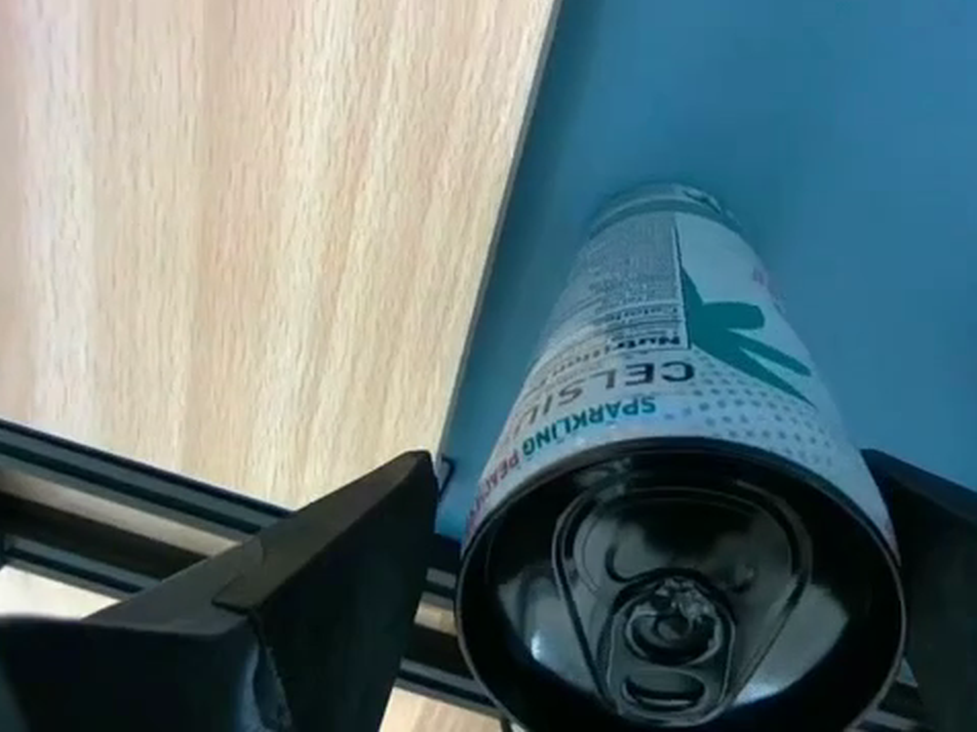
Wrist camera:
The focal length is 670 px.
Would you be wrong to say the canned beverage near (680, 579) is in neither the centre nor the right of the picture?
yes
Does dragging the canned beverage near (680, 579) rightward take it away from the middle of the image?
yes
